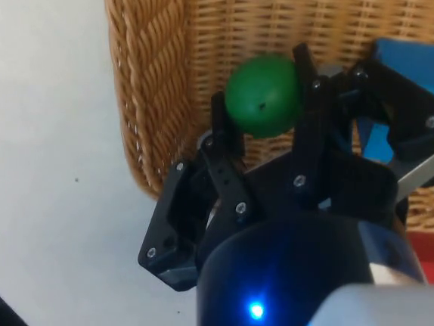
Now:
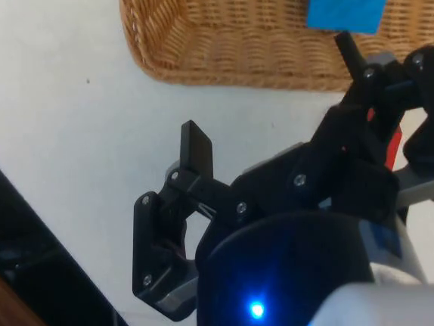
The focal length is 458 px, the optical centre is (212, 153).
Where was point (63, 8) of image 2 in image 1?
[47, 102]
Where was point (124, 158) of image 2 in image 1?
[118, 259]
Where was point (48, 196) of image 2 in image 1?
[26, 294]
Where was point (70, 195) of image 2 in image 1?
[53, 294]
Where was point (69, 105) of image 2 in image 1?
[53, 204]
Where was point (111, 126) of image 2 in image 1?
[103, 226]
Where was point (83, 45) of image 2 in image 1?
[71, 142]
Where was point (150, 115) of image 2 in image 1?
[150, 216]
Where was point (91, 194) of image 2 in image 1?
[77, 294]
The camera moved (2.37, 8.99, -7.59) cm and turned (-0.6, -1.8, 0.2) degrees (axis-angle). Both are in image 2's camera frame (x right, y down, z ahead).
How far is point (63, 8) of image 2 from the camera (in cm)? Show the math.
Same point in image 1: (47, 102)
Lens distortion: small
Corrected for the turn = (47, 102) rotated by (0.6, 1.8, -0.2) degrees = (63, 98)
Shift in y = 98 - 8 = 90 px
Pixels from centre = 98 - 153 = -55 px
Depth = (focal length * move down - pixels from centre * move ahead) / shift = (458 * 8.99 - (-55) * (-7.59)) / 90 = (4117.42 - 417.45) / 90 = 3699.97 / 90 = 41.1 cm
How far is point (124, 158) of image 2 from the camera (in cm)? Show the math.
Same point in image 1: (118, 259)
Lens distortion: small
Corrected for the turn = (118, 259) rotated by (0.6, 1.8, -0.2) degrees = (133, 254)
Shift in y = 254 - 158 = 96 px
Pixels from centre = 254 - 153 = 101 px
Depth = (focal length * move down - pixels from centre * move ahead) / shift = (458 * 8.99 - 101 * (-7.59)) / 96 = (4117.42 - (-766.59)) / 96 = 4884.01 / 96 = 50.9 cm
